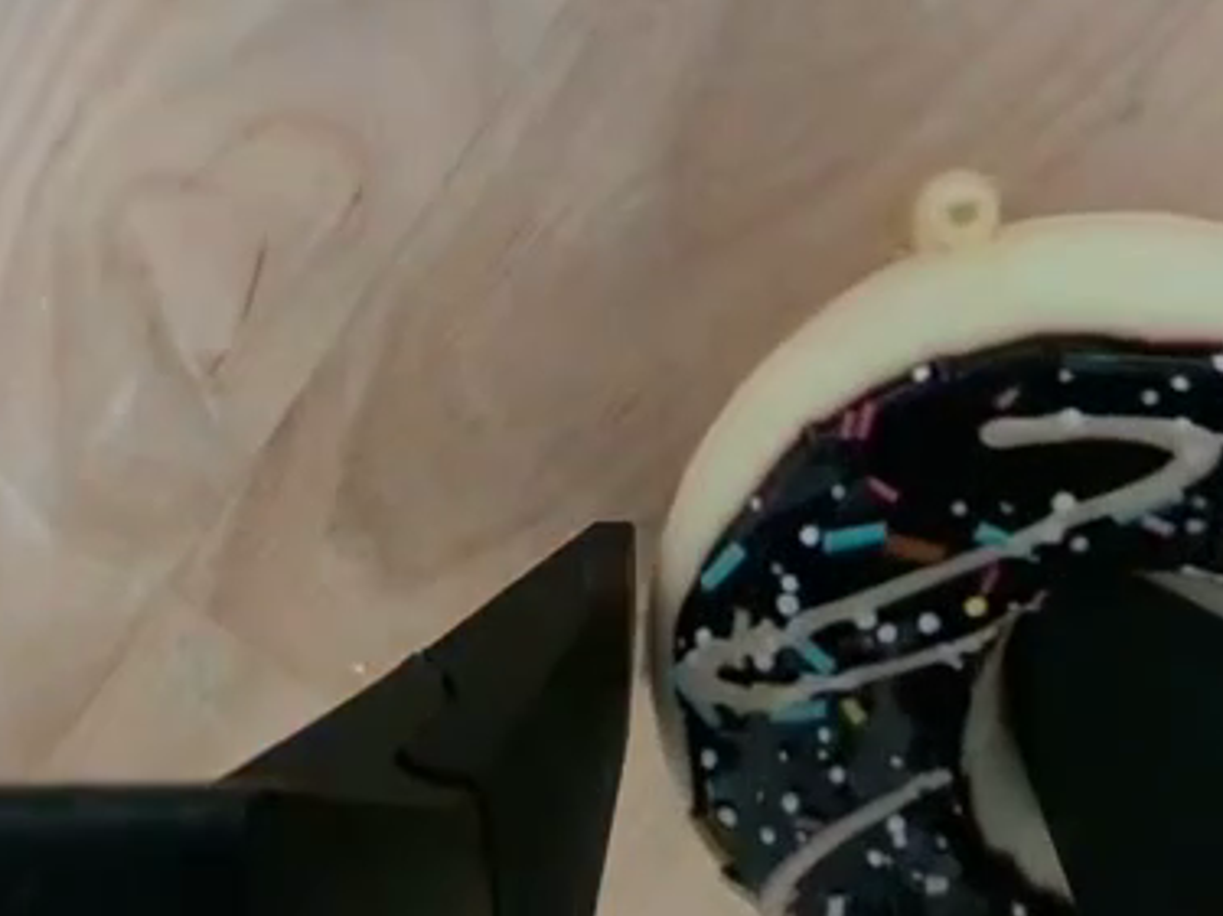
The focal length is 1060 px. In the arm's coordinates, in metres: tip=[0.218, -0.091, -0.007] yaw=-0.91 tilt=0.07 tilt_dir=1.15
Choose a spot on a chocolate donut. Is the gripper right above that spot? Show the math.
Chocolate donut: at (1146, 516)
Spot straight below the gripper: (807, 557)
Gap right in the image ≈ 0.024 m
Gap up in the image ≈ 0.015 m
Image right, in the arm's axes = (cos(yaw), sin(yaw)) = (cos(-0.91), sin(-0.91)) = (0.614, -0.790)
Image up, in the arm's axes = (-sin(yaw), cos(yaw)) = (0.790, 0.614)
Move = gap right · image right + gap up · image up = 0.024 · (0.614, -0.790) + 0.015 · (0.790, 0.614) = (0.027, -0.010) m
New position = tip + move = (0.218, -0.091) + (0.027, -0.010) = (0.245, -0.101) m
Length of the move = √(0.027² + (-0.010)²) = 0.029 m
Lined up (within 0.02 m)? 0.029 ≥ 0.02, so no
